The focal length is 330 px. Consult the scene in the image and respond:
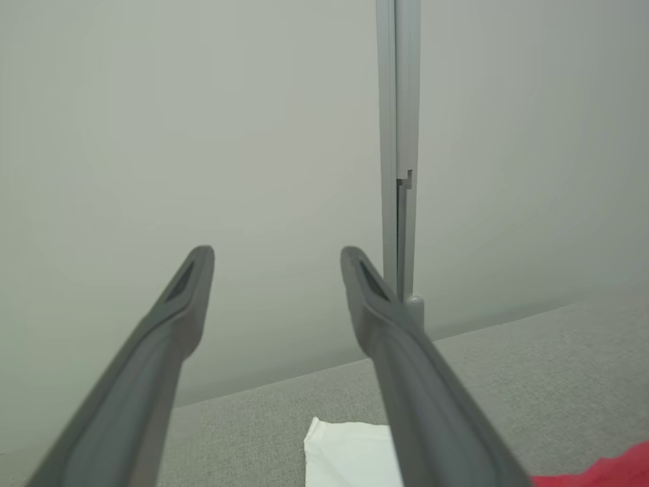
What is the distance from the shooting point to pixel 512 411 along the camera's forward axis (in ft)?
1.011

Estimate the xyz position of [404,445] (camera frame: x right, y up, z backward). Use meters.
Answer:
(0.015, -0.038, -0.064)

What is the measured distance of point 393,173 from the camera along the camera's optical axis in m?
0.590

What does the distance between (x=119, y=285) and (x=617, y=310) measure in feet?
2.374

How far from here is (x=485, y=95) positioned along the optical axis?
0.582 m

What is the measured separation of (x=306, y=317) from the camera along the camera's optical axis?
0.651 metres

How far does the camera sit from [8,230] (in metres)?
0.448

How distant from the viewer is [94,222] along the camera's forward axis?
48.0cm

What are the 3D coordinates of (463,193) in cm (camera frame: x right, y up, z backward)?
(25.8, 9.3, -64.4)

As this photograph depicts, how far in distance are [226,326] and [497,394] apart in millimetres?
450

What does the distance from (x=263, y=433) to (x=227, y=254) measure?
32.1 centimetres

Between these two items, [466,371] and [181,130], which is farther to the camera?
[181,130]

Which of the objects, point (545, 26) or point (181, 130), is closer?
point (181, 130)

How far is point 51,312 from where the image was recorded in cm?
51.2

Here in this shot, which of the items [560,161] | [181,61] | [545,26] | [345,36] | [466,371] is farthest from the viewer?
[560,161]

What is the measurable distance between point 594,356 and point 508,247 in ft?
1.265

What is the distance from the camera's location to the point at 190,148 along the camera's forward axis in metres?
0.481

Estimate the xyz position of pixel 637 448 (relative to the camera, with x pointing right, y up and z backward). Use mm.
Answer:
(224, -147, -248)

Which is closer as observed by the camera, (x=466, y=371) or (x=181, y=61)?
(x=466, y=371)

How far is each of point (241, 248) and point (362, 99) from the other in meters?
0.316

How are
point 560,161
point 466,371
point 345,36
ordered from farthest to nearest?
point 560,161
point 345,36
point 466,371

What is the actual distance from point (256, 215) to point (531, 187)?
53.4cm

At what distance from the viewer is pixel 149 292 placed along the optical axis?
0.546m
